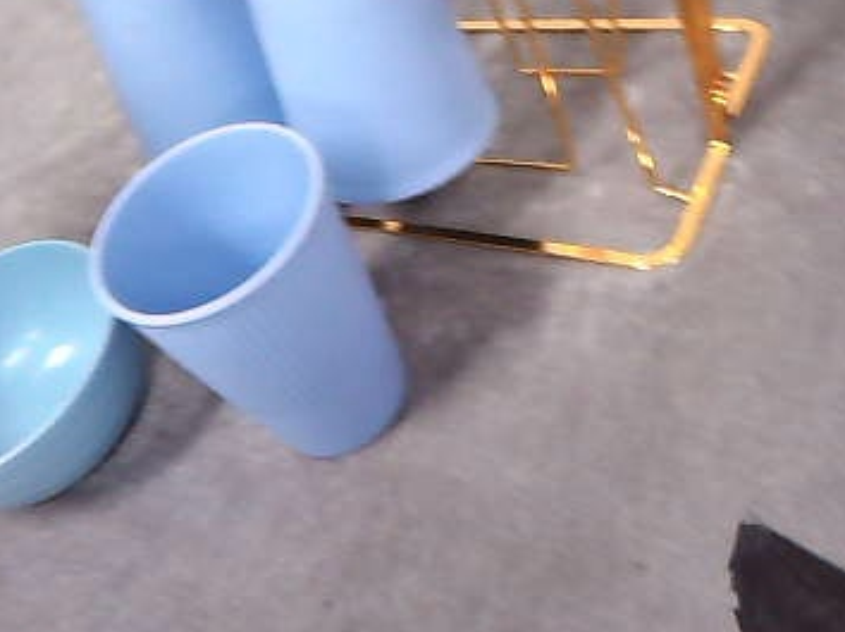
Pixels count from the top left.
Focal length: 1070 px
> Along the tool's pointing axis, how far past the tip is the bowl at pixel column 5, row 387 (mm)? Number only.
329
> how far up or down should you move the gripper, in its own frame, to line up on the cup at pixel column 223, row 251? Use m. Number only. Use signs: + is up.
-0.052
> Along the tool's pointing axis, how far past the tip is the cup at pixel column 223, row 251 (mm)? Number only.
271
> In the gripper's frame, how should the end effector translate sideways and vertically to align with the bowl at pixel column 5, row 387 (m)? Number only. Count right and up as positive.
(-0.149, -0.135)
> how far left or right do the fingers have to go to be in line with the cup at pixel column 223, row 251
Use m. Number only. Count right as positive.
-0.044
